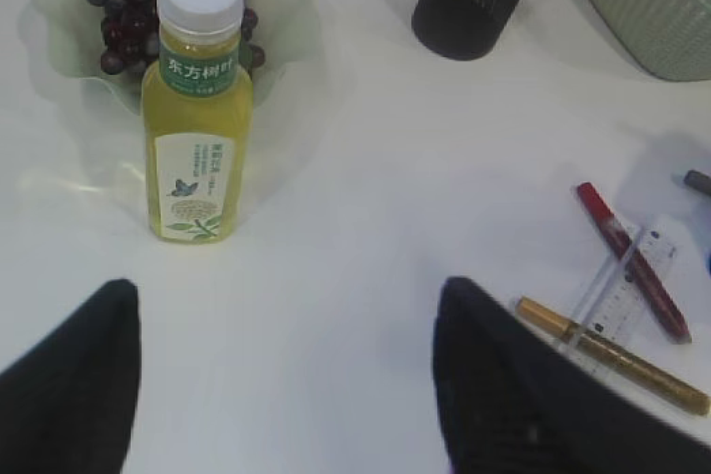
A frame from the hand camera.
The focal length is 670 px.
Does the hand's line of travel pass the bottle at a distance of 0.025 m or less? No
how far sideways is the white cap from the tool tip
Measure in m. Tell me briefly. Maybe 0.038 m left.
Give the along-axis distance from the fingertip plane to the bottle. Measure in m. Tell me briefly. It's 0.234 m.
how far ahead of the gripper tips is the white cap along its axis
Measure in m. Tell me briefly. Approx. 0.210 m.
